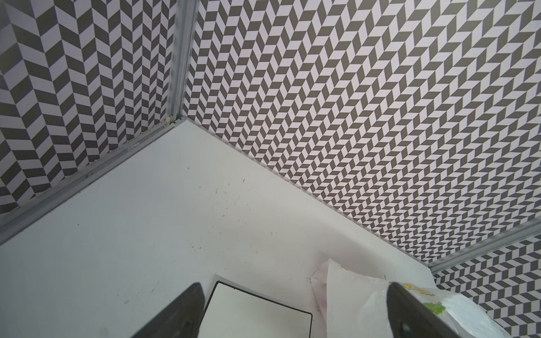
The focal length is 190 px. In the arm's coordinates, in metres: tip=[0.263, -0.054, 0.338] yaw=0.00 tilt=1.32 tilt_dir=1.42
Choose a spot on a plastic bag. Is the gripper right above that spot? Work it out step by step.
Plastic bag: pixel (350, 293)
Going straight down, the gripper lands: below the picture
Gap right in the picture ≈ 0.229 m
Gap up in the picture ≈ 0.089 m
Picture right, in the arm's axes = (cos(yaw), sin(yaw)) = (cos(0.00), sin(0.00)) = (1.000, 0.000)
Picture up, in the arm's axes = (-sin(yaw), cos(yaw)) = (0.000, 1.000)
Move = gap right × picture right + gap up × picture up = 0.229 × (1.000, 0.000) + 0.089 × (0.000, 1.000) = (0.229, 0.089) m
Target = tip + move = (0.263, -0.054) + (0.229, 0.089) = (0.492, 0.035) m
Distance to move = √(0.229² + 0.089²) = 0.246 m
Lined up (within 0.02 m)? 0.246 ≥ 0.02, so no
